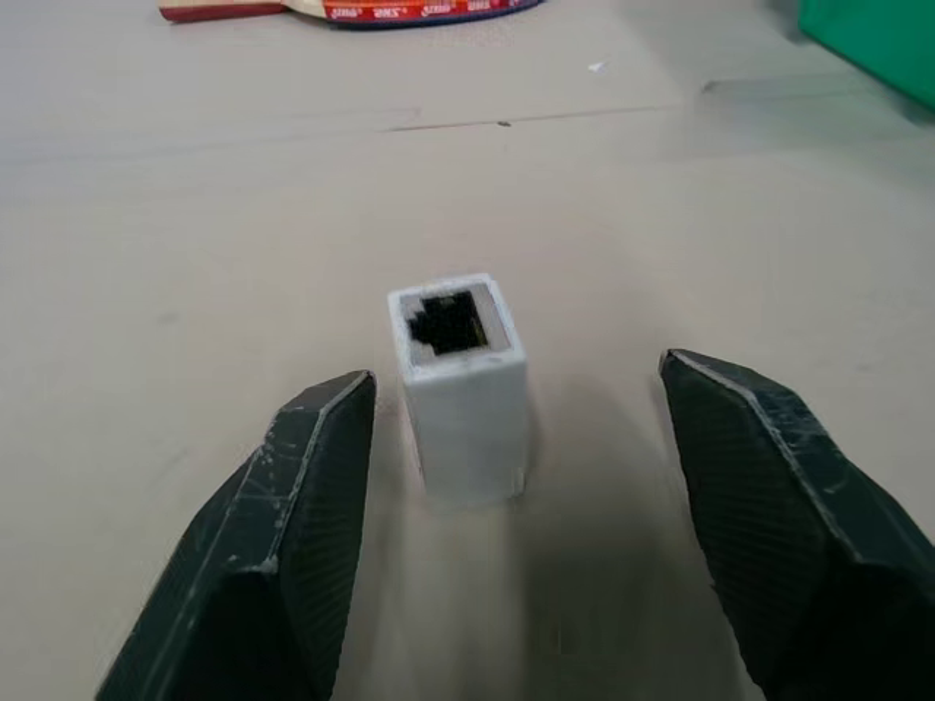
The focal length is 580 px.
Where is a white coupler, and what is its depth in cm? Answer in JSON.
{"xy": [463, 383], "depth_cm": 8.4}
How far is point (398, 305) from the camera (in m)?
0.095
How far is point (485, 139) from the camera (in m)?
0.208
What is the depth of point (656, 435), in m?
0.107
